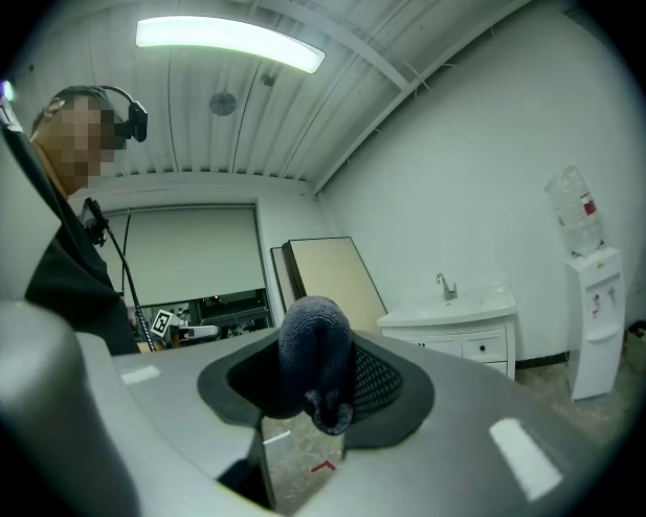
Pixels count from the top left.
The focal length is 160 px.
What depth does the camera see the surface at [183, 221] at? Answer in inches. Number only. 64.1
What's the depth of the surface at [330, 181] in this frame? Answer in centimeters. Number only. 246.2
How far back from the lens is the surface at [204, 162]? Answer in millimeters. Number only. 1515
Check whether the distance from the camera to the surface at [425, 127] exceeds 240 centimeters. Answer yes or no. No.
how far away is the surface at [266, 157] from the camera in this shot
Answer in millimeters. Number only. 1813
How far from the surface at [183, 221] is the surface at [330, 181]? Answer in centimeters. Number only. 227.6
